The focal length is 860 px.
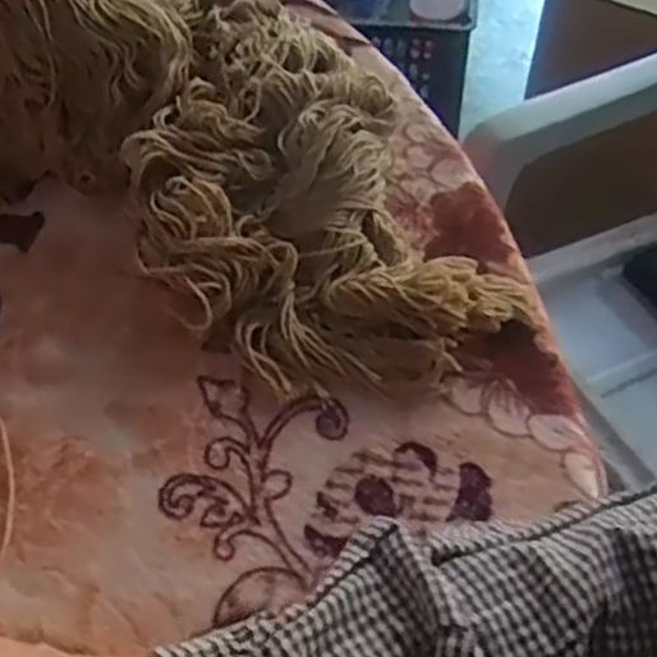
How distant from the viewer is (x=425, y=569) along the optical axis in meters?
0.29

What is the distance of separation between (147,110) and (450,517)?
0.28 metres

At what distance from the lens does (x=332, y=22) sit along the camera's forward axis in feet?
2.03

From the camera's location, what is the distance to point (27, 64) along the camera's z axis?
47.0 centimetres

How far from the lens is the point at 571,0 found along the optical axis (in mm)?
920

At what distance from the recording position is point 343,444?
40.9cm

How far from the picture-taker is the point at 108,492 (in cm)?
39.5

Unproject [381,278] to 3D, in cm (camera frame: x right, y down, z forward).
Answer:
(2.6, -2.5, 43.1)

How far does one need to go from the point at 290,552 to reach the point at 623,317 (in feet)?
1.93

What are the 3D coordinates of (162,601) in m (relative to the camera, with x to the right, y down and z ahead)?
(-0.070, 0.116, 0.366)

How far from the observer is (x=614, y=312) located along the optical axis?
87.1 centimetres

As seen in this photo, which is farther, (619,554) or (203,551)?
(203,551)

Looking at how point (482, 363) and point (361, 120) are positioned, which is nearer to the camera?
point (482, 363)

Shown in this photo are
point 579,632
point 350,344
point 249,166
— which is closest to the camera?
point 579,632

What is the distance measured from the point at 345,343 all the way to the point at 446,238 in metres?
0.10

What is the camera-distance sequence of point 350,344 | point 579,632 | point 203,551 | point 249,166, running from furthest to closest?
point 249,166 > point 350,344 > point 203,551 > point 579,632

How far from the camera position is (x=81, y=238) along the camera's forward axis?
19.07 inches

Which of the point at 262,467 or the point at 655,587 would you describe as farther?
the point at 262,467

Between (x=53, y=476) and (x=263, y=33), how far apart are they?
0.30 metres

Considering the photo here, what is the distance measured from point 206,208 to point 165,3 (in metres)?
0.17

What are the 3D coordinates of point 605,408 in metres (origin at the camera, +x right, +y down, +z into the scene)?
(0.247, 0.071, 0.793)

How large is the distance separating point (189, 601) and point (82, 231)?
0.23 metres

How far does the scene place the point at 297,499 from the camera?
15.45 inches
